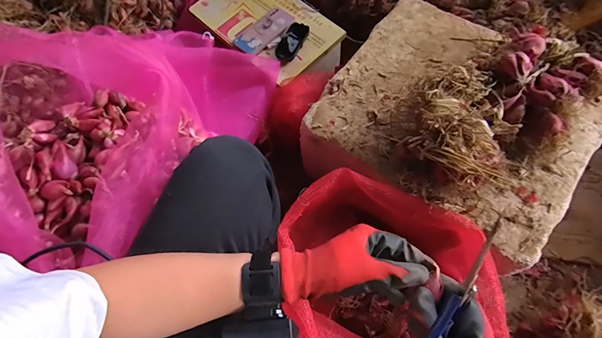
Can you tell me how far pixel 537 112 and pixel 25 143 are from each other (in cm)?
76.5

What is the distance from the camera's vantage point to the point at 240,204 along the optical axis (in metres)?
0.360

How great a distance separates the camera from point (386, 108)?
1.881 feet

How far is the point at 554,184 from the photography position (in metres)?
0.505

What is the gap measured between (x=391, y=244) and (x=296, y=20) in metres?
0.681

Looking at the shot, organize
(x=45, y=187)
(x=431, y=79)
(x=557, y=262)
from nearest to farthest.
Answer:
(x=45, y=187)
(x=431, y=79)
(x=557, y=262)

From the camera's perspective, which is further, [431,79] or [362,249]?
[431,79]

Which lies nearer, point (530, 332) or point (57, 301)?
point (57, 301)

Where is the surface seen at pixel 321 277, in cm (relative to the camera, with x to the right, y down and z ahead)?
(2.0, 10.3, 29.8)

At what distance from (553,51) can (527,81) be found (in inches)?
2.37

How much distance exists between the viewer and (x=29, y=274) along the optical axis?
10.43 inches

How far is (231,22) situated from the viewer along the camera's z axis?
85.6 centimetres

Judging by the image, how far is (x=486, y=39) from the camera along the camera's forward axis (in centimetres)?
61.6

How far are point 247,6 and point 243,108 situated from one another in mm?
341

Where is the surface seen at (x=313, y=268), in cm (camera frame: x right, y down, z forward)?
(1.2, 9.6, 30.2)

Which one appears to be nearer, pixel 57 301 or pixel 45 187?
pixel 57 301

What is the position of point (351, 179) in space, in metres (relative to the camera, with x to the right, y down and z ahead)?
(0.082, 0.017, 0.512)

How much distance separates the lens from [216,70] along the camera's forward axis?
78.5 centimetres

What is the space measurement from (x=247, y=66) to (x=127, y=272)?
590mm

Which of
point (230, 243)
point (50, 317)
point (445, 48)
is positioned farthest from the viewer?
point (445, 48)

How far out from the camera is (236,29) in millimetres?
843

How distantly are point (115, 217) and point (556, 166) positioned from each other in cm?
67.5

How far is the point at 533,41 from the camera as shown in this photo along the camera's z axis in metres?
0.483
